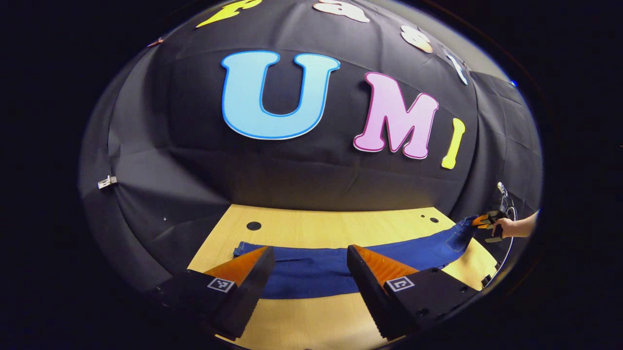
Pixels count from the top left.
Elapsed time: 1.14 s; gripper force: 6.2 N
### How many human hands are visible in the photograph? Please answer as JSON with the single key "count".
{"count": 1}

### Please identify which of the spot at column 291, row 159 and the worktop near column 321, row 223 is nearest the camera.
The spot at column 291, row 159

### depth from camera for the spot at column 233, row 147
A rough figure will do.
41cm

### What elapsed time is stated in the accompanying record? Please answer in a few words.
1.14 s

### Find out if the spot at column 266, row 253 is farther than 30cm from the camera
No

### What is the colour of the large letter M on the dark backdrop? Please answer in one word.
Pink

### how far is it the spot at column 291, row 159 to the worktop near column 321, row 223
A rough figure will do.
29cm

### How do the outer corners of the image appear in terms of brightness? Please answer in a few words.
Completely black, outside the lens circle

